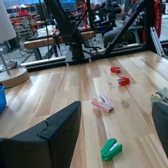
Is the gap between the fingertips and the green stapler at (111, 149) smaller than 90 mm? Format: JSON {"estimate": false}
